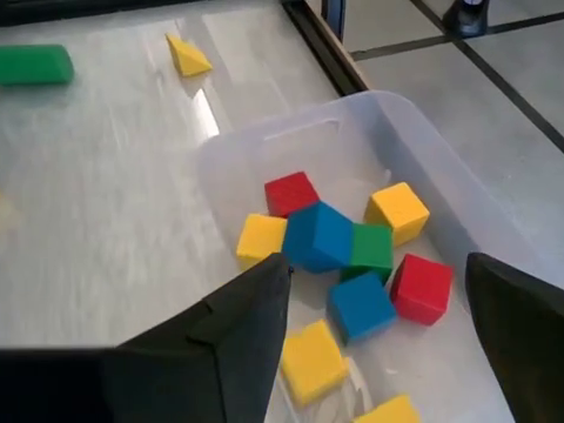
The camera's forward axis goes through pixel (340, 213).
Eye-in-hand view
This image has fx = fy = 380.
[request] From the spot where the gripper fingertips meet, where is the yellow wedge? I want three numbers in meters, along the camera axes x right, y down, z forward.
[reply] (-0.153, -0.167, 0.248)
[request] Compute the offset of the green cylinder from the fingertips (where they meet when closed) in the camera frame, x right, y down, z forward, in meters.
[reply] (-0.280, -0.146, 0.216)
